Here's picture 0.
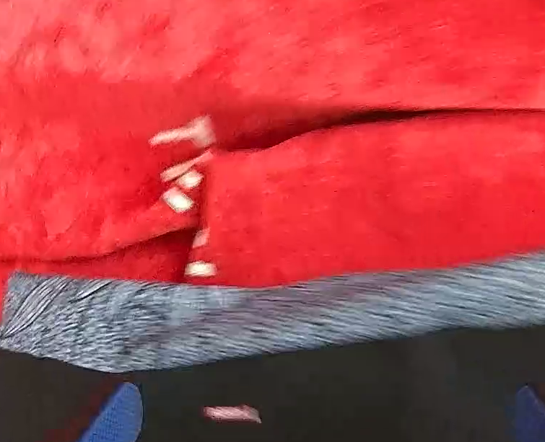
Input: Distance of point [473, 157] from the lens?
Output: 188 millimeters or so.
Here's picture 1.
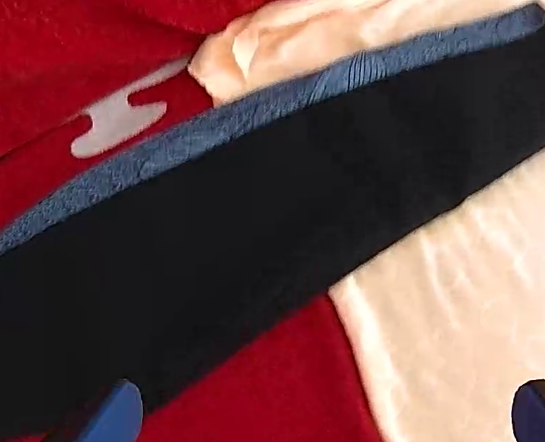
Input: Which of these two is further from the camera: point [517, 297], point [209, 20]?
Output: Point [209, 20] is further.
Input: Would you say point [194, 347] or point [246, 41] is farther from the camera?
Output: Point [246, 41], by depth.
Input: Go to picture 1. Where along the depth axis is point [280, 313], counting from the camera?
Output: Estimated at 319 millimeters.
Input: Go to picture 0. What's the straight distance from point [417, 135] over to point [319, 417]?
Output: Roughly 129 millimeters.
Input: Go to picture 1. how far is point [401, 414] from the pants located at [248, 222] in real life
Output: Close to 185 millimeters.
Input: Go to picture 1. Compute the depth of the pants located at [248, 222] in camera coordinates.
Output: 339 millimeters from the camera.
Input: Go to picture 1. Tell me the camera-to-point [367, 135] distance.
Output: It's roughly 344 millimeters from the lens.
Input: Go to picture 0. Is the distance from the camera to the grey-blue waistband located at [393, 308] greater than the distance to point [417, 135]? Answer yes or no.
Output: No
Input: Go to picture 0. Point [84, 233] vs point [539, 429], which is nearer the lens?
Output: Should be point [539, 429].
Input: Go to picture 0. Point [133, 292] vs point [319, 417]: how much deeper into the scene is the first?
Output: That's about 45 millimeters.
